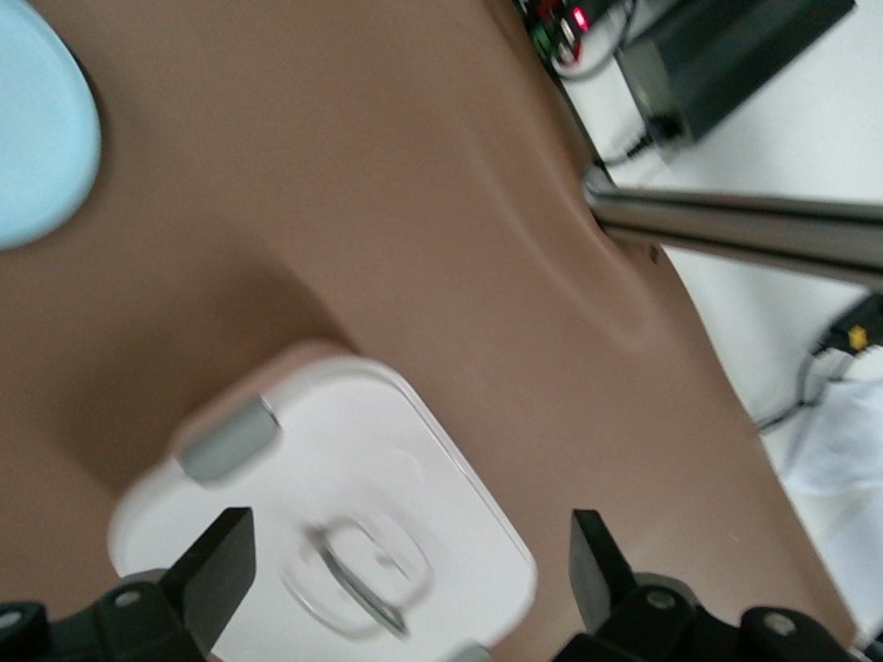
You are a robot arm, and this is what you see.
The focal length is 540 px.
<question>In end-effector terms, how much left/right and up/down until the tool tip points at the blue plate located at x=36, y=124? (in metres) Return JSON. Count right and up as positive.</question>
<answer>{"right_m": -0.288, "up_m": 0.196}</answer>
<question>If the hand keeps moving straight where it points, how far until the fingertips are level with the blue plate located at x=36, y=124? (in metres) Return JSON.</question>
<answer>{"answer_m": 0.239}</answer>
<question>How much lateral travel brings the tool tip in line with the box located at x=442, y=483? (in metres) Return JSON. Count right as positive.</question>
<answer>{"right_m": 0.007}</answer>
